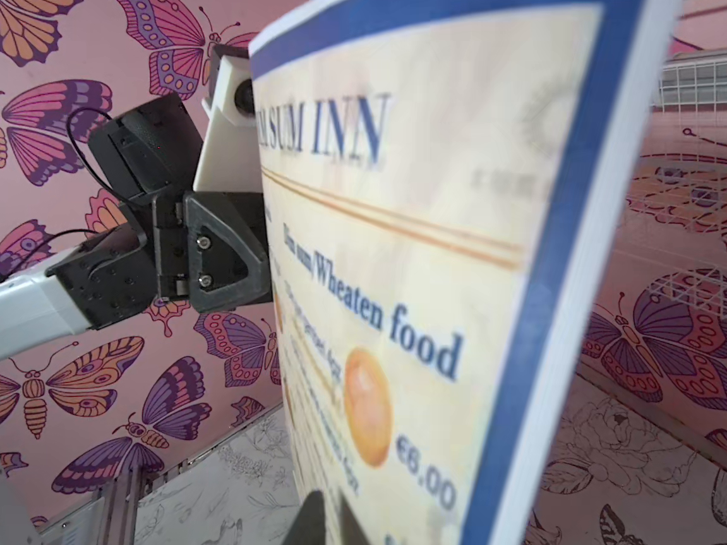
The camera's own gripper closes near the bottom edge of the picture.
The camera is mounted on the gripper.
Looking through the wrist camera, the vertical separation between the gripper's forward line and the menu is 8.4 centimeters up.
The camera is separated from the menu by 4.8 centimeters.
